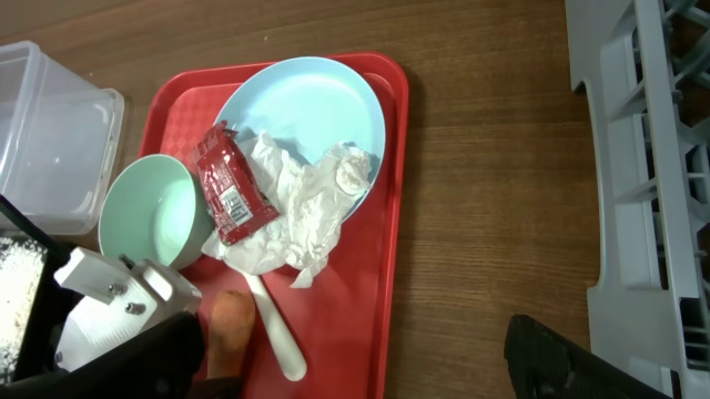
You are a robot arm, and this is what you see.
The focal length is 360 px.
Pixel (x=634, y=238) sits 0.20 metres from the camera.
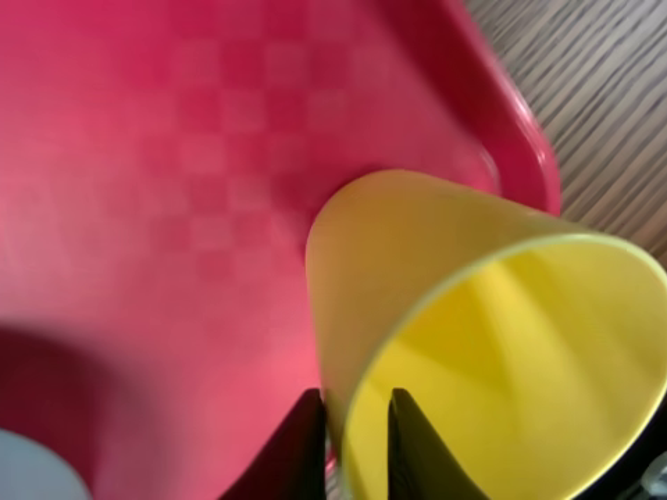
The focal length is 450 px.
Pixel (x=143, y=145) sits 0.13 metres from the camera.
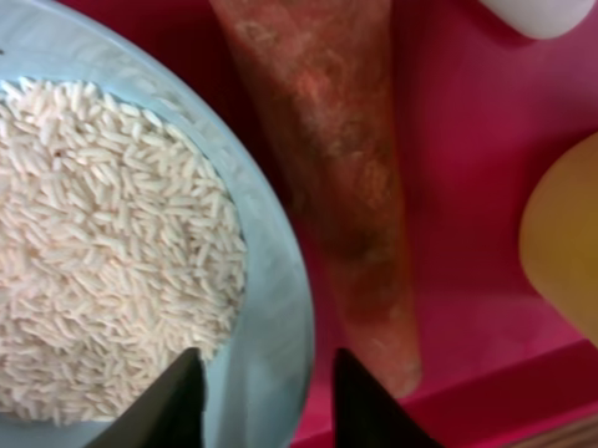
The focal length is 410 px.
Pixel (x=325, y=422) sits 0.14 metres from the camera.
